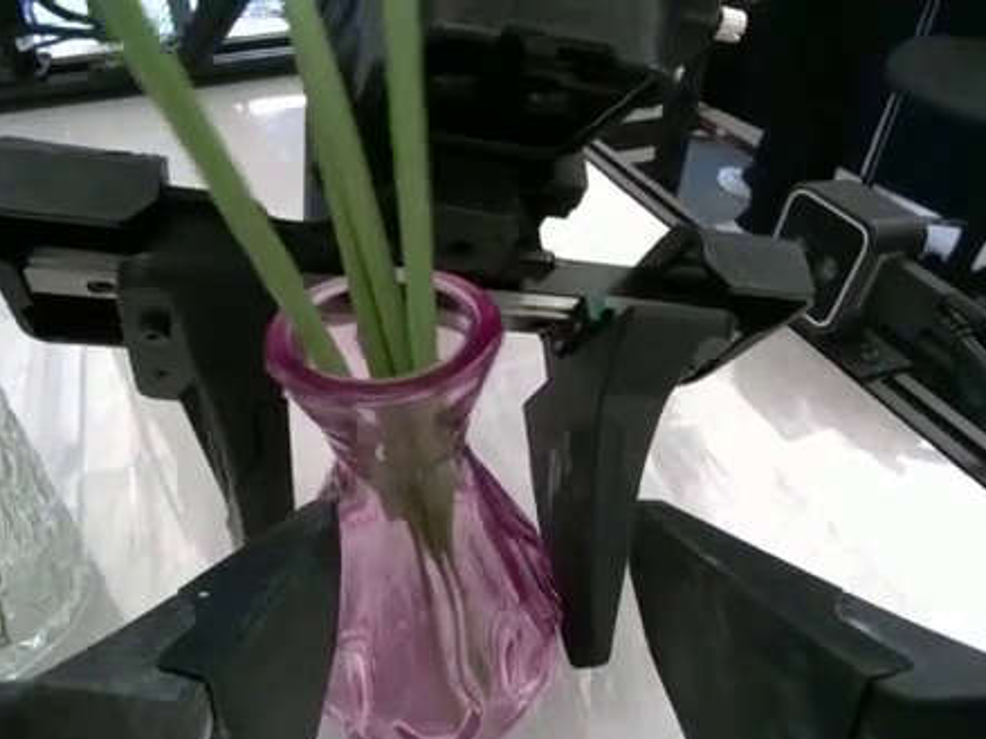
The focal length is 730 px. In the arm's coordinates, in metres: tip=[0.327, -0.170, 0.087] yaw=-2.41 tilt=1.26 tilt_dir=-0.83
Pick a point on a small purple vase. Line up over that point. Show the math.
Small purple vase: at (448, 648)
Spot straight below the gripper: (474, 701)
Gap right in the picture: about -0.005 m
Gap up in the picture: about 0.005 m
Picture right, in the arm's axes = (cos(yaw), sin(yaw)) = (cos(-2.41), sin(-2.41)) = (-0.744, -0.668)
Picture up, in the arm's axes = (-sin(yaw), cos(yaw)) = (0.668, -0.744)
Move = gap right * picture right + gap up * picture up = -0.005 * (-0.744, -0.668) + 0.005 * (0.668, -0.744) = (0.007, 0.000) m
Goal = tip + move = (0.327, -0.170) + (0.007, 0.000) = (0.334, -0.170) m
Distance to move = sqrt(0.007^2 + 0.000^2) = 0.007 m
Already lined up (within 0.02 m)? 0.007 < 0.02, so yes
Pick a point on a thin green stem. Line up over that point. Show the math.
Thin green stem: at (423, 302)
Spot straight below the gripper: (474, 701)
Gap right in the picture: about -0.009 m
Gap up in the picture: about 0.019 m
Picture right, in the arm's axes = (cos(yaw), sin(yaw)) = (cos(-2.41), sin(-2.41)) = (-0.744, -0.668)
Picture up, in the arm's axes = (-sin(yaw), cos(yaw)) = (0.668, -0.744)
Move = gap right * picture right + gap up * picture up = -0.009 * (-0.744, -0.668) + 0.019 * (0.668, -0.744) = (0.019, -0.008) m
Goal = tip + move = (0.327, -0.170) + (0.019, -0.008) = (0.346, -0.178) m
Distance to move = sqrt(0.019^2 + (-0.008)^2) = 0.021 m
Already lined up (within 0.02 m)? 0.021 >= 0.02, so no
